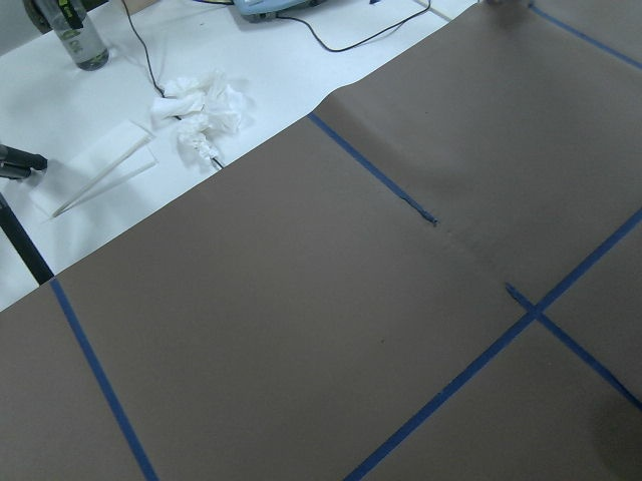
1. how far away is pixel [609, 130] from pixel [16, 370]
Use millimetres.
Looks like 777 mm.
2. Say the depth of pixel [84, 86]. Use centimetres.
Approximately 90.6 cm.
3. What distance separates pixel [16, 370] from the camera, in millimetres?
Maybe 524 mm.
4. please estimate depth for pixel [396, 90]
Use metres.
That's 0.674 m.
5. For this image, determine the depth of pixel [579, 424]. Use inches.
Its depth is about 17.3 in.
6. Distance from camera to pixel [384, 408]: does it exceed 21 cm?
Yes.
